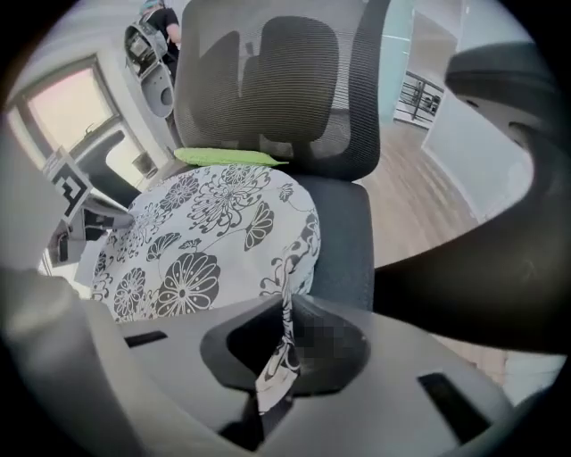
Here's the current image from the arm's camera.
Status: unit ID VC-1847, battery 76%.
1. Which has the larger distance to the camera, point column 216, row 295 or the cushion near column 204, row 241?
the cushion near column 204, row 241
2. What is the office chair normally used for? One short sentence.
It is used for sitting on.
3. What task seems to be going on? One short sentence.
The gripper seems to be handling a floral-patterned fabric item at a chair.
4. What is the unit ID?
VC-1847
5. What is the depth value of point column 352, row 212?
17.4 centimetres
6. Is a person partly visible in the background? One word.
Yes
